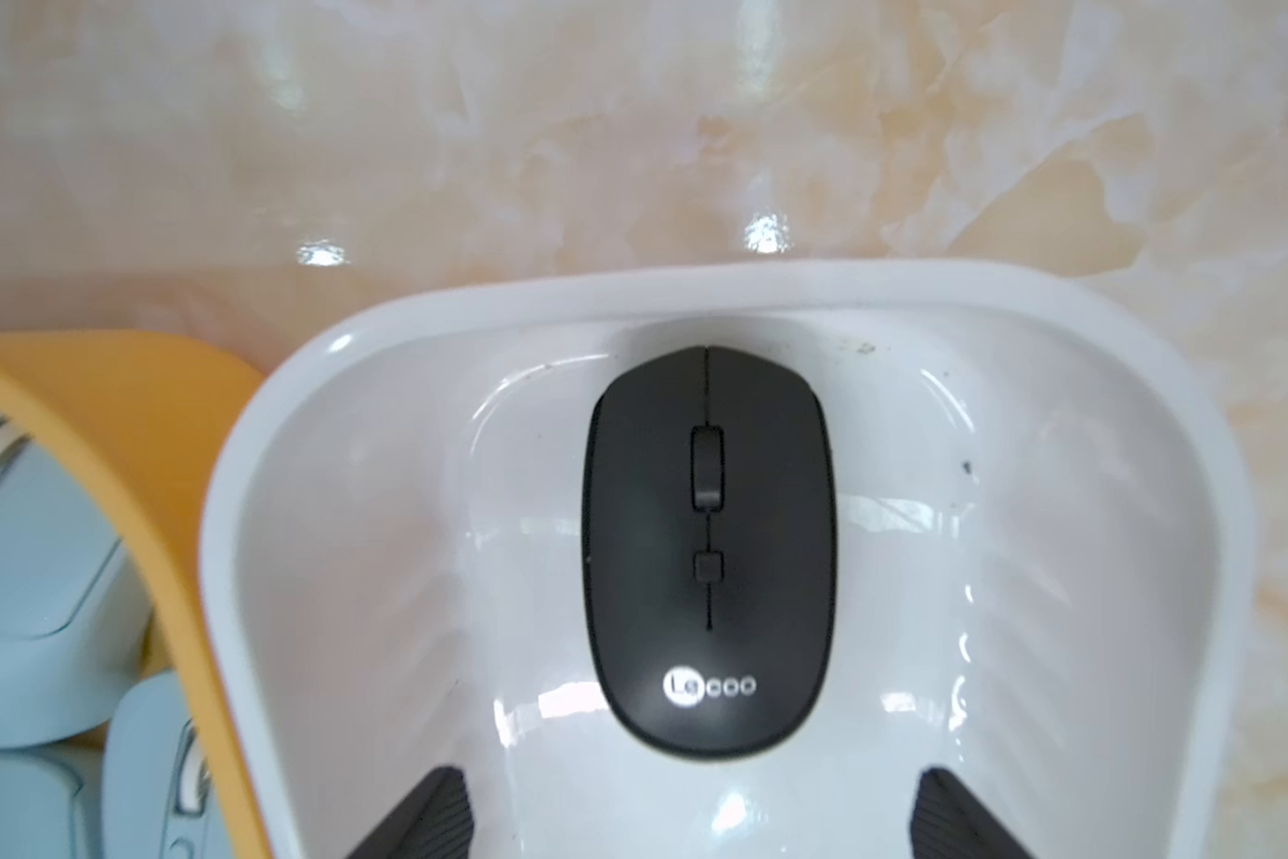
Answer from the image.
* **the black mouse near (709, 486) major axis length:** 86 mm
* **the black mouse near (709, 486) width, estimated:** 55 mm
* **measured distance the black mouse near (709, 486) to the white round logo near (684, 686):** 43 mm
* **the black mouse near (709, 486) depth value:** 129 mm
